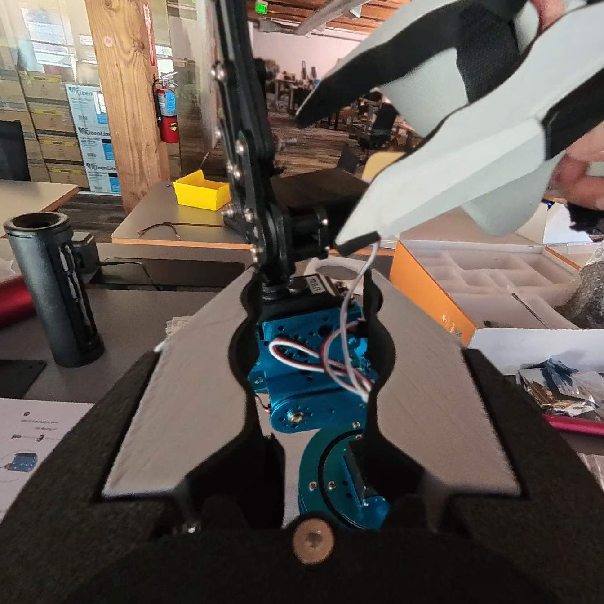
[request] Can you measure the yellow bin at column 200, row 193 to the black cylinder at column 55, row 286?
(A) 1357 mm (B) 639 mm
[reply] (A) 1357 mm
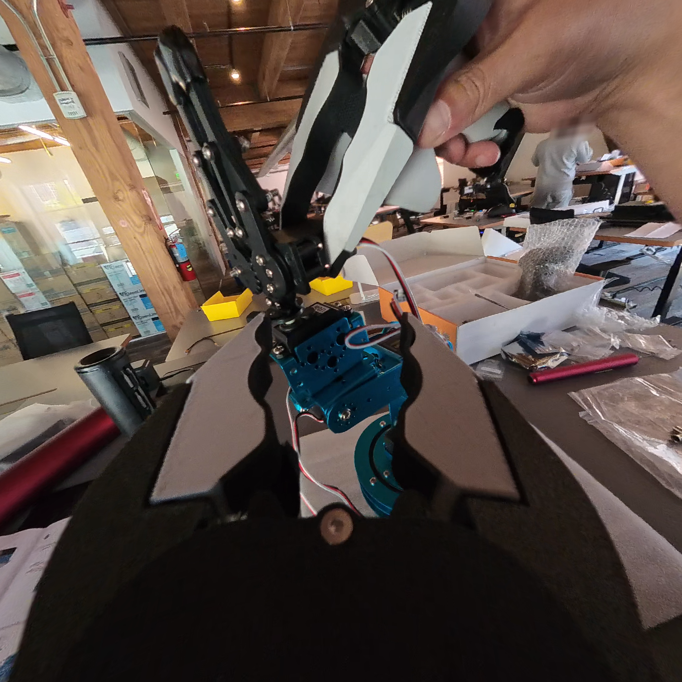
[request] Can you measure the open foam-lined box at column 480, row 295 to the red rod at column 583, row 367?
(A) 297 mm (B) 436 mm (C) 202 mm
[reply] (C) 202 mm
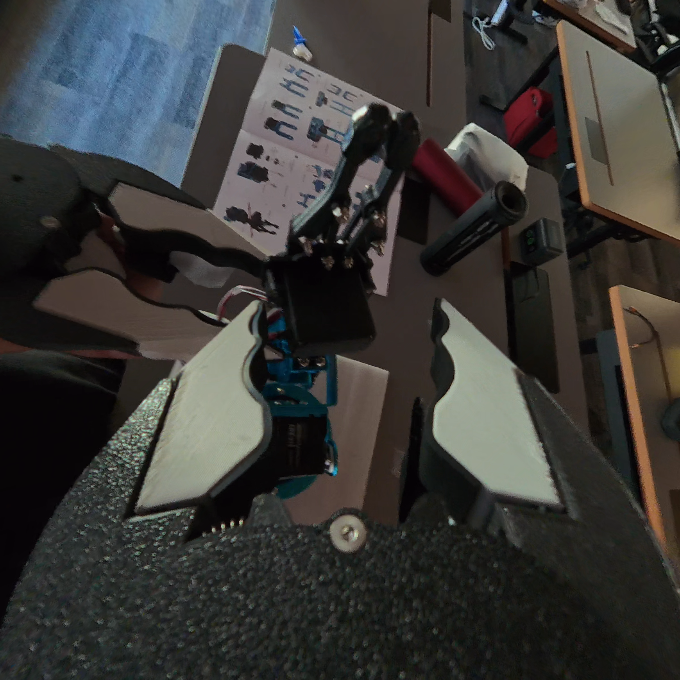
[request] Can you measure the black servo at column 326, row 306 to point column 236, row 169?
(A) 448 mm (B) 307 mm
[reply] (A) 448 mm
